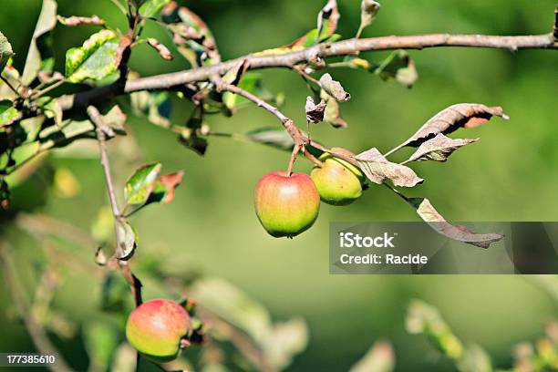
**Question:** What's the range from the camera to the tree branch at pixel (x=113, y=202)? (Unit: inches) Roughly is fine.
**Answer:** ~38 in

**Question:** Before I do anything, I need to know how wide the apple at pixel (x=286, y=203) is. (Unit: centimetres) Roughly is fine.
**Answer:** ~6 cm

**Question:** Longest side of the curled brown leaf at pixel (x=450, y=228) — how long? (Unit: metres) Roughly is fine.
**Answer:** ~0.08 m

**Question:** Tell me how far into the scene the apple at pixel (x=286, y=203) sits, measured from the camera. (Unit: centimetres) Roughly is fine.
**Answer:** ~94 cm

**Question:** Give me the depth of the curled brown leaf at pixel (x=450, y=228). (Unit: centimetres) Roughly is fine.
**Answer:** ~90 cm

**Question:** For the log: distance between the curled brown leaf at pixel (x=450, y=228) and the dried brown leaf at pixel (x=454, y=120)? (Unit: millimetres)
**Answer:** ~92 mm

